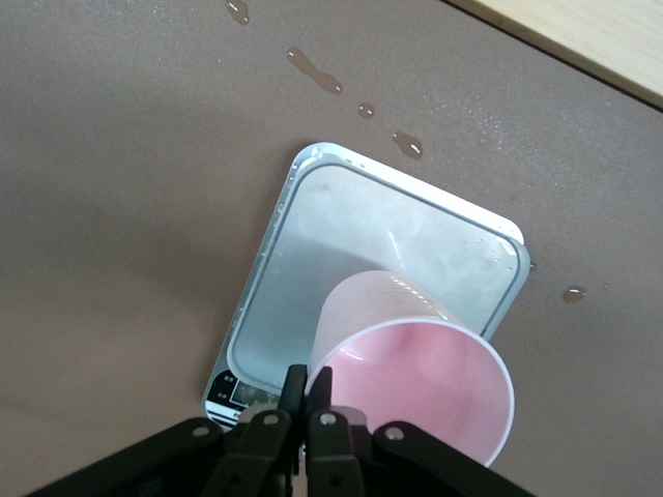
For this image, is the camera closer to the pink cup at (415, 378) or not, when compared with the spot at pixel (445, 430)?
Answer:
No
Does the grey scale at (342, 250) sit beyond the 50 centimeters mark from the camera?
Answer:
No
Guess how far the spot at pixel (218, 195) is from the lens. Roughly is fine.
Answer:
25 centimeters
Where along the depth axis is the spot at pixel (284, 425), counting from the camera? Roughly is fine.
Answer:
12 centimeters
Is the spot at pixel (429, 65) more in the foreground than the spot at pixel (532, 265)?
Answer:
Yes
